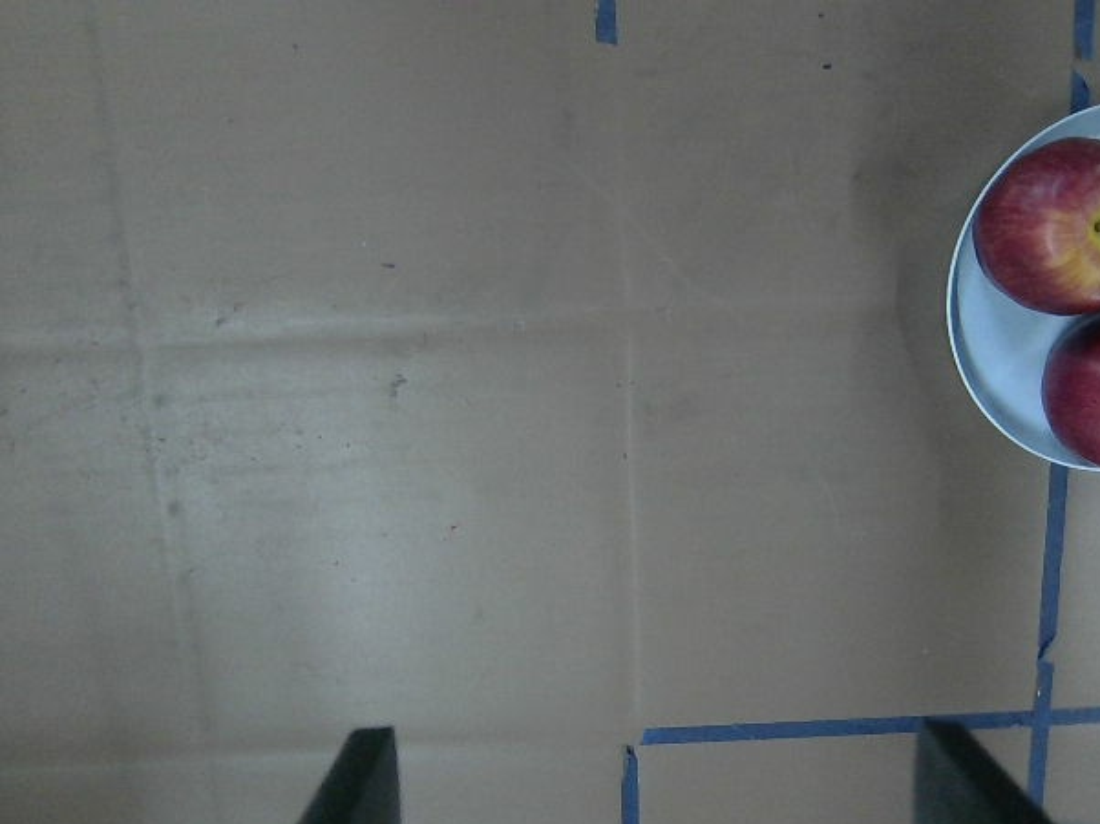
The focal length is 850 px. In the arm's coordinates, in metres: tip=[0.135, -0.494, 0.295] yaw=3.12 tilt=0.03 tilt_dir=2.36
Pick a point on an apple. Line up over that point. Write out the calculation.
Apple: at (1073, 220)
Going straight down, the gripper lands at: (605, 482)
Gap right in the picture ≈ 0.202 m
Gap up in the picture ≈ 0.123 m
Picture right, in the arm's axes = (cos(yaw), sin(yaw)) = (cos(3.12), sin(3.12)) = (-1.000, 0.022)
Picture up, in the arm's axes = (-sin(yaw), cos(yaw)) = (-0.022, -1.000)
Move = gap right × picture right + gap up × picture up = 0.202 × (-1.000, 0.022) + 0.123 × (-0.022, -1.000) = (-0.205, -0.119) m
Goal = tip + move = (0.135, -0.494) + (-0.205, -0.119) = (-0.070, -0.613) m
Distance to move = √((-0.205)² + (-0.119)²) = 0.237 m
Lined up already (within 0.02 m)? 0.237 ≥ 0.02, so no
